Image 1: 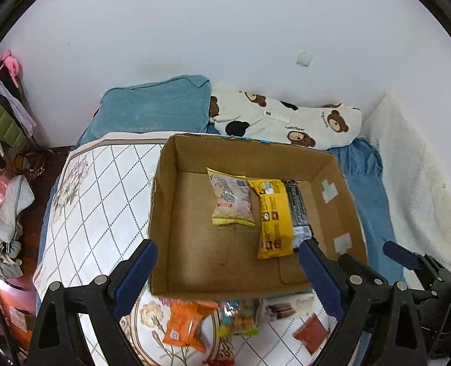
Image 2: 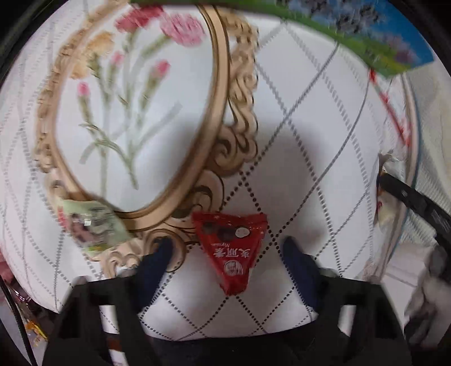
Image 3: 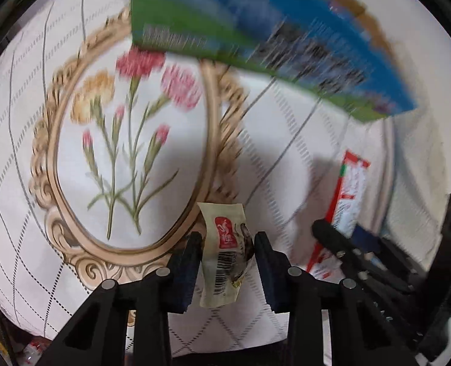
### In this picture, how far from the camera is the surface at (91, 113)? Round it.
~0.11 meters.

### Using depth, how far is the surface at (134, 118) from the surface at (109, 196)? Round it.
~0.06 meters.

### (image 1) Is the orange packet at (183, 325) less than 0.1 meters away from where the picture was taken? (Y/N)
N.

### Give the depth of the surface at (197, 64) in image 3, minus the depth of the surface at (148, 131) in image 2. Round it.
0.03 meters.

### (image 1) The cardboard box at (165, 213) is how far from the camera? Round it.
~0.27 meters.

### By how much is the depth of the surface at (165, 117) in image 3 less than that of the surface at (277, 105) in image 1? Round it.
0.82 meters.

